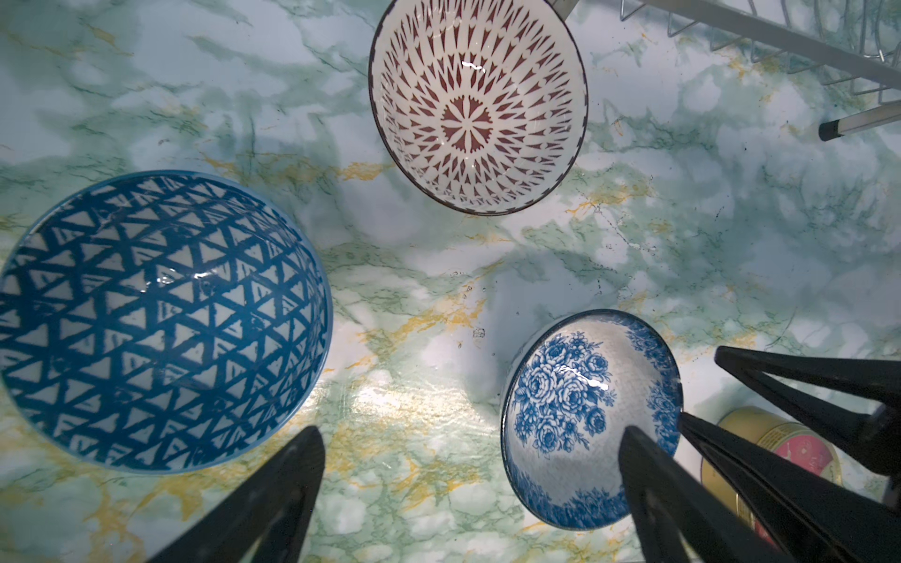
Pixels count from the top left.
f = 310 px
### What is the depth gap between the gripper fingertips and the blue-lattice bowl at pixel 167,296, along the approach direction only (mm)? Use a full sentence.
Depth-wise, along the approach, the blue-lattice bowl at pixel 167,296 lies in front of the fingers by 78mm.

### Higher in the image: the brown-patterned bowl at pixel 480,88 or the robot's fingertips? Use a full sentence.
In the image, the brown-patterned bowl at pixel 480,88 appears higher than the robot's fingertips.

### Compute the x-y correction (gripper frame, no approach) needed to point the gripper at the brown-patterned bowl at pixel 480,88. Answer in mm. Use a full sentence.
It's 10mm to the right and 91mm up in the gripper's frame.

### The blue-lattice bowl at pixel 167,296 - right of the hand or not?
no

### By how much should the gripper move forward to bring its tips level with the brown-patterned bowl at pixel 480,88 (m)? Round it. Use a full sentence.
For the fingertips to be even with the brown-patterned bowl at pixel 480,88, the arm must advance 0.17m.

